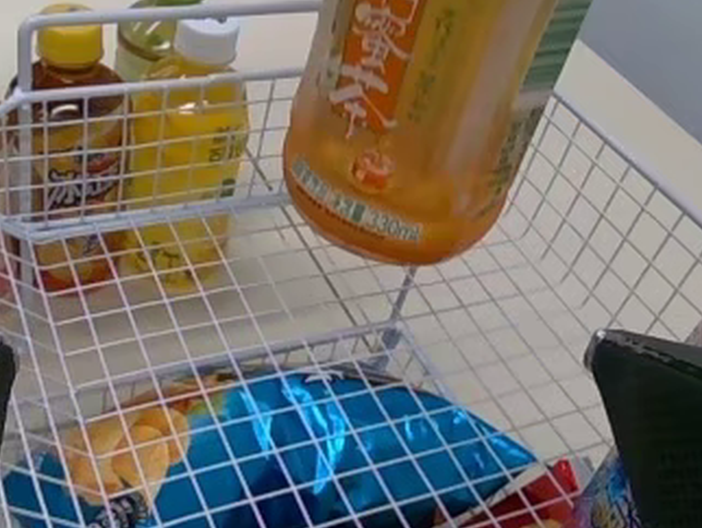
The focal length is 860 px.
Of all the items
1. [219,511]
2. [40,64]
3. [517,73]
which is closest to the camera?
[517,73]

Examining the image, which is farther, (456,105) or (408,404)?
(408,404)

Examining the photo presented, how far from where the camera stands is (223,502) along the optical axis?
11.71 inches

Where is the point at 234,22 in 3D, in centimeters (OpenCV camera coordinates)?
(-5.8, -11.7, 41.2)

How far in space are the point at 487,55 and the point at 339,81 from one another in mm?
38

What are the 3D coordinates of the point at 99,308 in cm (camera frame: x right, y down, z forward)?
(-13.9, 2.5, 45.6)

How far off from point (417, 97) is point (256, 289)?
0.981 feet

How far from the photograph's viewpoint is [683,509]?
9.0 centimetres

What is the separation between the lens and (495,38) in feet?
0.666

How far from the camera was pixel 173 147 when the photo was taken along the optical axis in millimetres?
412

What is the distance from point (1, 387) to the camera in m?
0.094

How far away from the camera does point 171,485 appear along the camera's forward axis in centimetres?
29.1

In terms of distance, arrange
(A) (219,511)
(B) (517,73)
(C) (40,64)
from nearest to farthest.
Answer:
1. (B) (517,73)
2. (A) (219,511)
3. (C) (40,64)

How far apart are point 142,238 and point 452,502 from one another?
21.5 cm

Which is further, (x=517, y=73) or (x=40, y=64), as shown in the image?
(x=40, y=64)

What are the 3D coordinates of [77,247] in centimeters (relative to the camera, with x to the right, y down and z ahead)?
(-14.3, -0.8, 42.9)

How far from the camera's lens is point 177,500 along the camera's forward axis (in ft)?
0.950

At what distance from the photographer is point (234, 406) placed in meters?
0.315

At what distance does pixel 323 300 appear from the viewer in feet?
1.660

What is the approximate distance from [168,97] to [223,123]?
30 millimetres

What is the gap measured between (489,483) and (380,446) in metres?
0.050

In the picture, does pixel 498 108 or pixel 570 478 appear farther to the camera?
pixel 570 478

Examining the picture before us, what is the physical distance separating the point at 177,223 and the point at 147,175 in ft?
0.119
